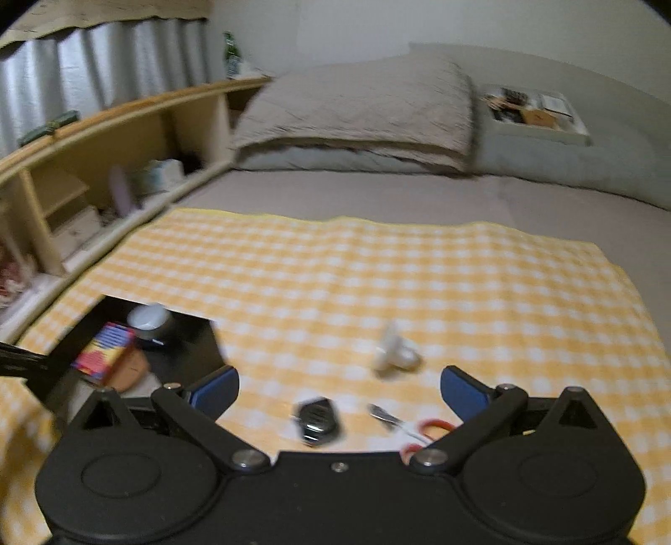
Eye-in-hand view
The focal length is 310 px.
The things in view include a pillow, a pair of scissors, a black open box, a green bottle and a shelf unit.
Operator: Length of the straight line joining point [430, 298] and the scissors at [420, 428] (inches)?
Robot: About 7.5 inches
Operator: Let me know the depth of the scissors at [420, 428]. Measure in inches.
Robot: About 9.7 inches
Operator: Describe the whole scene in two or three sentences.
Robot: A bed is covered in part by a checked cloth, with scissors, a small dark object, a pale object and an open black box resting on it. Behind it are a pillow and a tray of small items, and a low shelf unit runs along the left beneath a curtain. Two dark gripper fingers with blue pads reach in from the bottom edge.
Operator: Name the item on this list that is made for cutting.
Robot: Scissors
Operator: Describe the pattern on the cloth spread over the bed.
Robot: It has a yellow and white checked pattern.
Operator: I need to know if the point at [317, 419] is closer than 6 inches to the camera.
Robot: No
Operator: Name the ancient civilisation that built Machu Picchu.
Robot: The Inca
